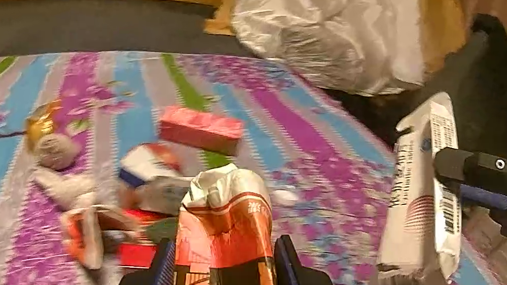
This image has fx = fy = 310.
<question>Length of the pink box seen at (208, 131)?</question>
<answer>13.0cm</answer>
